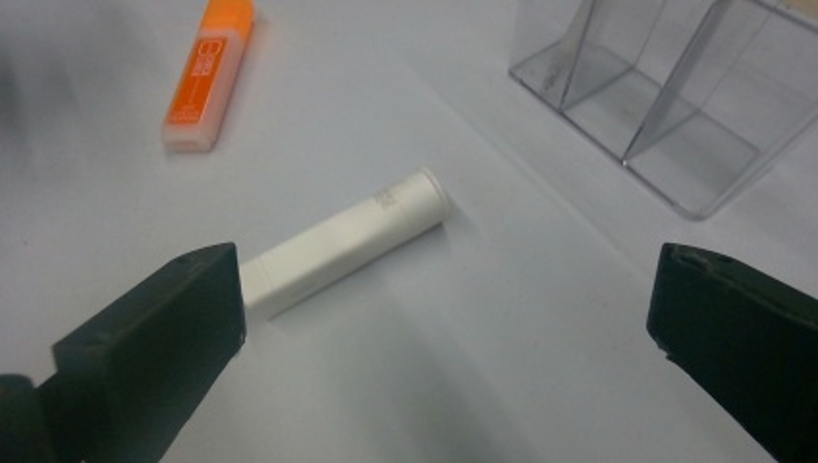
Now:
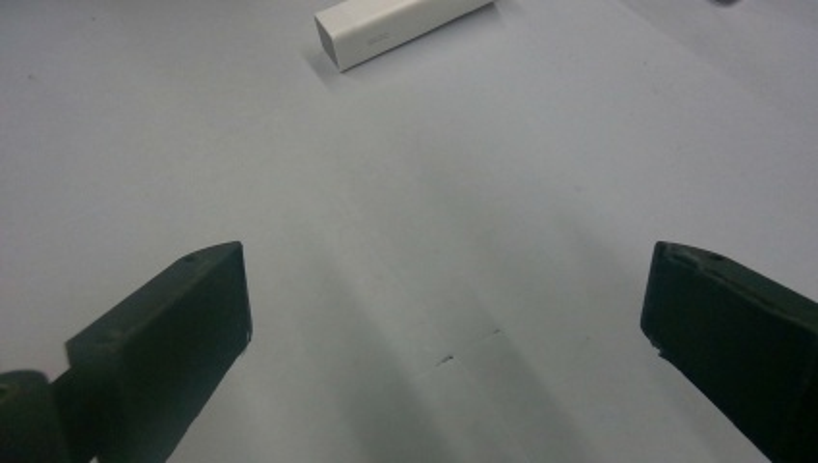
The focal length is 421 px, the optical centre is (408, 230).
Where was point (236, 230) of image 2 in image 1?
out of view
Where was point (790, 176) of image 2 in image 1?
out of view
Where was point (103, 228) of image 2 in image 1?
out of view
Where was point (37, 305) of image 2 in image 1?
out of view
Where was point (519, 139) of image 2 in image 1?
[455, 418]
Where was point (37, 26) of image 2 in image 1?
out of view
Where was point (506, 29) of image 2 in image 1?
[450, 255]
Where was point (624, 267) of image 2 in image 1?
out of view
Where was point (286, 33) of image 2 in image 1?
hidden
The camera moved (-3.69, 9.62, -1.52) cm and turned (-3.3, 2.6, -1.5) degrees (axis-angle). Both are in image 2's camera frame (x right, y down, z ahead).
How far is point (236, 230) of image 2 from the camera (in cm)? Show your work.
Match in image 1: out of view, so can't triangulate
Depth by eye ≈ 15.4 cm
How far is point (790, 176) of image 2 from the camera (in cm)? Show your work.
Match in image 1: out of view, so can't triangulate
Depth by eye ≈ 16.2 cm
